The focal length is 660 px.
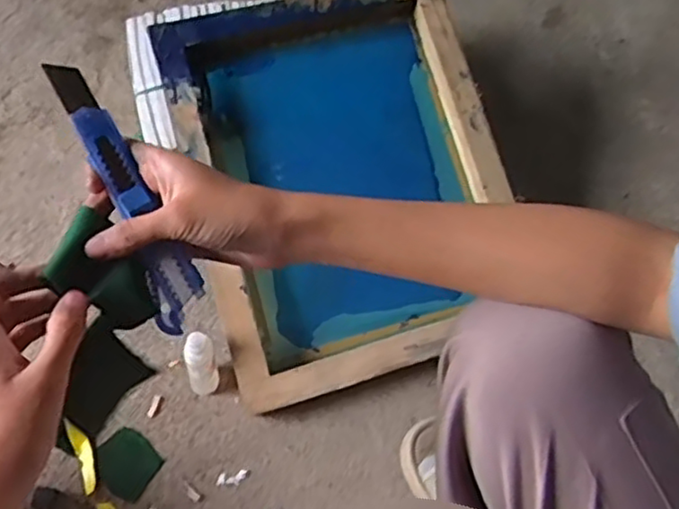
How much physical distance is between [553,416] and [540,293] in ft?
0.208

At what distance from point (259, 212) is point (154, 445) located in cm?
47.3

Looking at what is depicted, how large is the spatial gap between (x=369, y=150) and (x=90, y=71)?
0.535m

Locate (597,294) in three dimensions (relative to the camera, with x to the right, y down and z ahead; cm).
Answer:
(13.5, 2.1, 34.6)

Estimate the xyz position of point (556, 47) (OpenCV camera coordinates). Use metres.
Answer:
(0.398, -0.381, 1.184)

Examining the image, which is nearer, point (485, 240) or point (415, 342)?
point (485, 240)

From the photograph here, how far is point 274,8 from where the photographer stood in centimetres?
79.4

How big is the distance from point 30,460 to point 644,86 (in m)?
1.173

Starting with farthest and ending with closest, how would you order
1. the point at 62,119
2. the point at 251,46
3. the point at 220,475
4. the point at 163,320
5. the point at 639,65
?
the point at 639,65
the point at 62,119
the point at 251,46
the point at 220,475
the point at 163,320

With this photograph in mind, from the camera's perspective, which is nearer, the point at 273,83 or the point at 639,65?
the point at 273,83

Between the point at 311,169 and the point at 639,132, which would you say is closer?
the point at 311,169

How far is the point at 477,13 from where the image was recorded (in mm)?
1163

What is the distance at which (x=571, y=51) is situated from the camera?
46.71 inches

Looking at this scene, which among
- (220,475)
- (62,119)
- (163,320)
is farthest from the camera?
(62,119)

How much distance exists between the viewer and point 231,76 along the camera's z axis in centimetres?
82.2

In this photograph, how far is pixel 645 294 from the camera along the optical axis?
342 millimetres

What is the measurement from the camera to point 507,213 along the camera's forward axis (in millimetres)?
349

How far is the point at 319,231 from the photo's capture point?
36.0cm

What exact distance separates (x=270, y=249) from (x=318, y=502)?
16.86 inches

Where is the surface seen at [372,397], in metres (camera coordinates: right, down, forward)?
(0.038, 0.165, 0.779)

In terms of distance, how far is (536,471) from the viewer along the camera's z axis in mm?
348

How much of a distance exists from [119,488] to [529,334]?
0.526m

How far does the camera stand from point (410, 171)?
861mm
